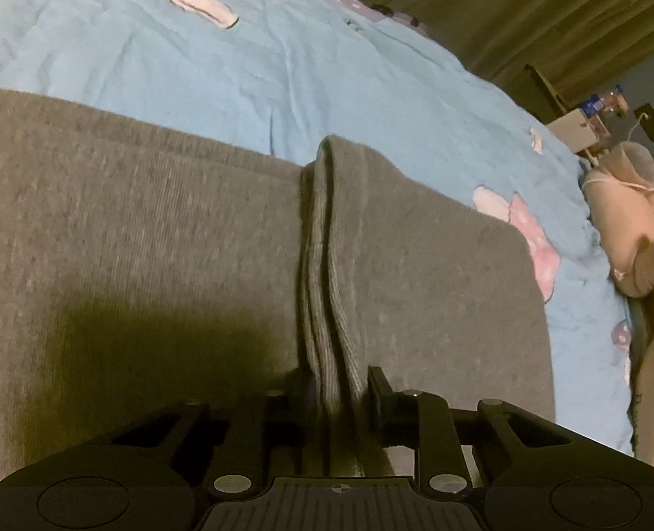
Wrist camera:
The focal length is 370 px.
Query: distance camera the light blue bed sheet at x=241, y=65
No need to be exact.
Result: 207 mm
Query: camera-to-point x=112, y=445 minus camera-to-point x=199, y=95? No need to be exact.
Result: -115 mm
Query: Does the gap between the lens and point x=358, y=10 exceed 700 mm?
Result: no
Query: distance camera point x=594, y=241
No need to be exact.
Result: 464 mm
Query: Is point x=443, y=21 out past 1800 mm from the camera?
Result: no
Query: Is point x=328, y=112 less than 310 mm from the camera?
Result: yes
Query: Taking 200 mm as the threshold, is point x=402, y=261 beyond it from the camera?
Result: no
